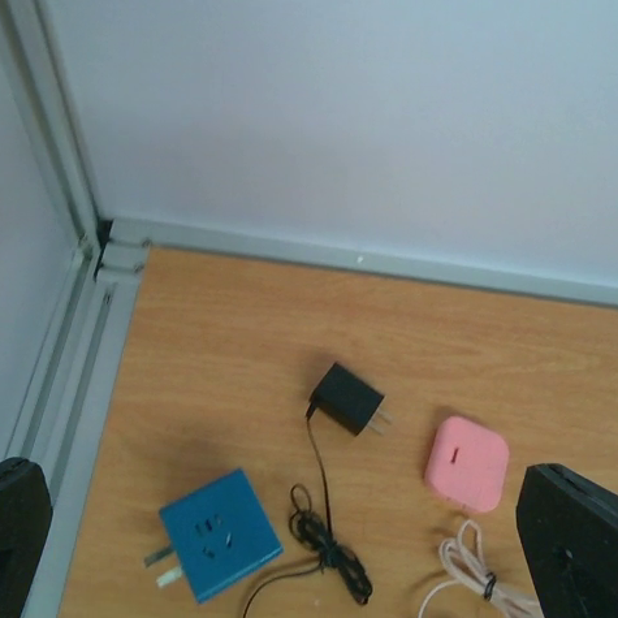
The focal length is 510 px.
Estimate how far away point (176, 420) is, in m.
0.40
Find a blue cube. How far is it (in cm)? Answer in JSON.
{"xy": [220, 535], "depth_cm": 30.8}
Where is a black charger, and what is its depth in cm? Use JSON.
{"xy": [348, 398], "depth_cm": 39.6}
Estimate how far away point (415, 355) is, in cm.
45.3
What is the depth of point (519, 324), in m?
0.48
